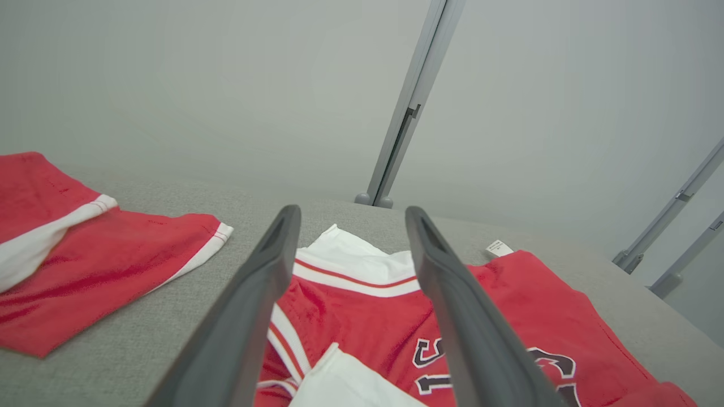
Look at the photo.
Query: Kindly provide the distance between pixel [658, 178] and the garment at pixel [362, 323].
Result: ~121.0 centimeters
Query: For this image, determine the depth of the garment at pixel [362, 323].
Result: ~22.2 centimeters
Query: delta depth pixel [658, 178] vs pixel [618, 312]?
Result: ~50.0 centimeters
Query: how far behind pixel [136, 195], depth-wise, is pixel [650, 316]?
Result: ~8.5 centimeters
